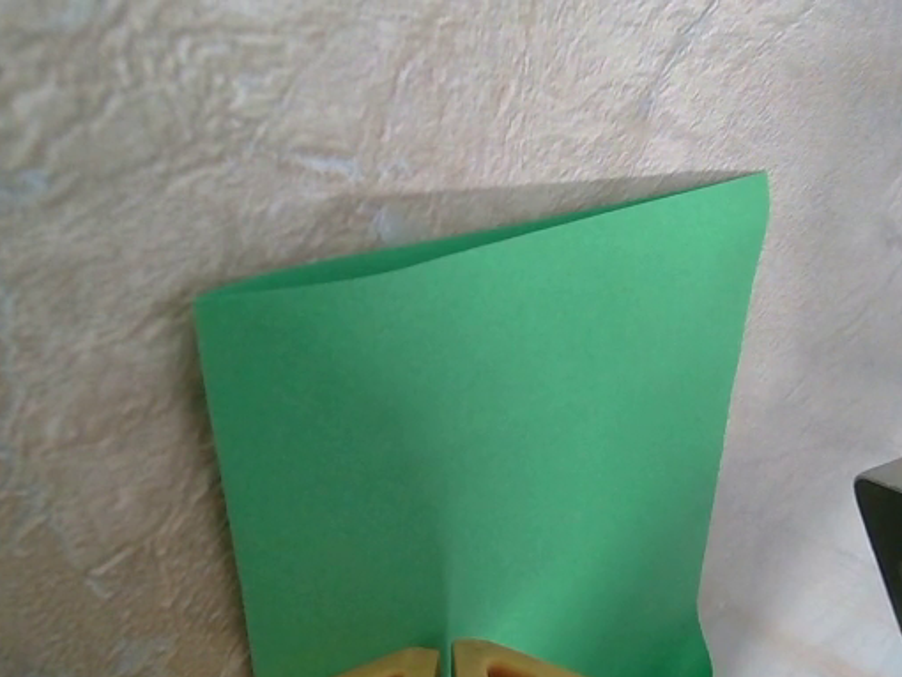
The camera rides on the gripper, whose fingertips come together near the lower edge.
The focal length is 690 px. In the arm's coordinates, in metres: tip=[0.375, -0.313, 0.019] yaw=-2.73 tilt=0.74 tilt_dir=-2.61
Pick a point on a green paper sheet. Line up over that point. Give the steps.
Green paper sheet: at (469, 425)
Spot straight below the gripper: (436, 669)
Error right in the image ≈ 0.004 m
Error up in the image ≈ 0.036 m
Image right, in the arm's axes = (cos(yaw), sin(yaw)) = (cos(-2.73), sin(-2.73)) = (-0.916, -0.400)
Image up, in the arm's axes = (-sin(yaw), cos(yaw)) = (0.400, -0.916)
Move = error right × image right + error up × image up = 0.004 × (-0.916, -0.400) + 0.036 × (0.400, -0.916) = (0.011, -0.035) m
New position = tip + move = (0.375, -0.313) + (0.011, -0.035) = (0.386, -0.348) m
Distance to move = √(0.011² + (-0.035)²) = 0.037 m
Lined up to begin with (within 0.02 m)? 0.037 ≥ 0.02, so no
